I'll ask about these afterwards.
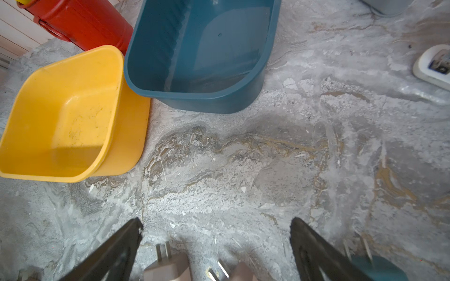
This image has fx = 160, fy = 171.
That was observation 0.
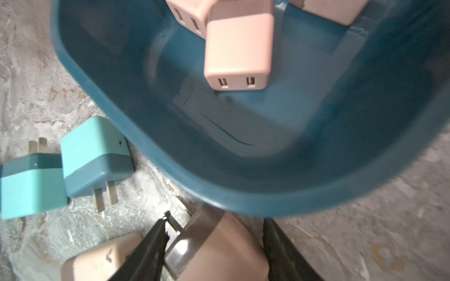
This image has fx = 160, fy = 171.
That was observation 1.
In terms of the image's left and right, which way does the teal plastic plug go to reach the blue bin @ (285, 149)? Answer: right
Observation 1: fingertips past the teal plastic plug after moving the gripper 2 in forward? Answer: yes
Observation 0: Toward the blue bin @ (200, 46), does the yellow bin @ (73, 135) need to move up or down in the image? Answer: up
